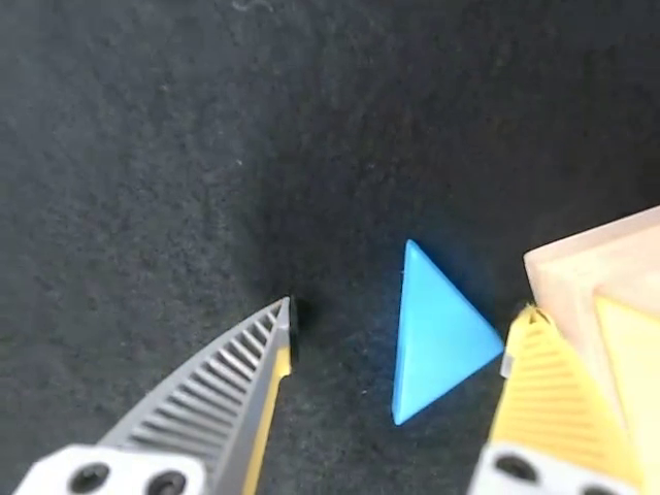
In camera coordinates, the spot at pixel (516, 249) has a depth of 0.109 metres.
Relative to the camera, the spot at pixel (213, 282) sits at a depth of 0.117 metres.
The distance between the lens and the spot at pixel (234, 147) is 0.107 metres.
